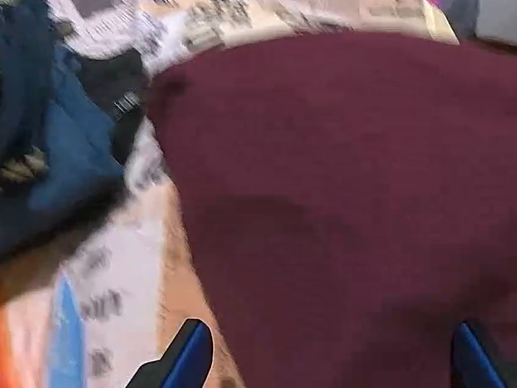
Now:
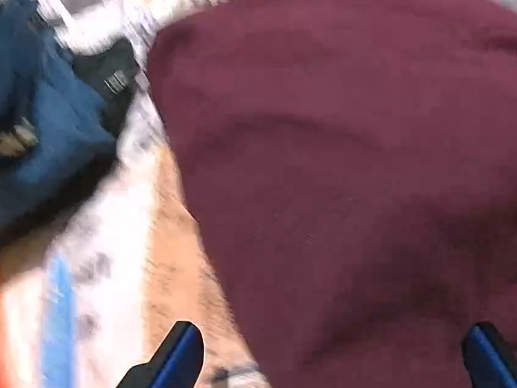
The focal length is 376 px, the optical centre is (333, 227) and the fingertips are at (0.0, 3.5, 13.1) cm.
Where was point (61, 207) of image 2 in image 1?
[68, 230]
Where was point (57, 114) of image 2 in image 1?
[68, 140]
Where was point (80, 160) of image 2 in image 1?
[89, 189]
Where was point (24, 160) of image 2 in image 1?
[32, 186]
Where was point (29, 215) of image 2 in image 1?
[35, 237]
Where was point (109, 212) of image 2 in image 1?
[117, 243]
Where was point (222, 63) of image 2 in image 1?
[231, 112]
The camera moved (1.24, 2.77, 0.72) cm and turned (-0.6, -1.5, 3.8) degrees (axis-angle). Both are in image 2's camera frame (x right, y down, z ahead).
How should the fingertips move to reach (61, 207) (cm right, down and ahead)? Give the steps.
Same point in image 1: (68, 230)
Lens distortion: too large to triangulate
Estimated depth ~ 23.7 cm
Right of the camera ~ -21.2 cm
Down from the camera ~ -1.6 cm
From the fingertips = (right, down, depth) - fingertips = (-21.2, -1.6, 23.7) - (0.0, 3.5, 13.1) = (-21.2, -5.1, 10.6) cm
If I closed now, would that point be between the fingertips? no
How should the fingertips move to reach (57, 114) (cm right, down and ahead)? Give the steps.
Same point in image 1: (68, 140)
Lens distortion: too large to triangulate
Estimated depth ~ 18.5 cm
Right of the camera ~ -17.7 cm
Down from the camera ~ -7.2 cm
From the fingertips = (right, down, depth) - fingertips = (-17.7, -7.2, 18.5) - (0.0, 3.5, 13.1) = (-17.7, -10.7, 5.4) cm
If I closed now, would that point be between the fingertips? no
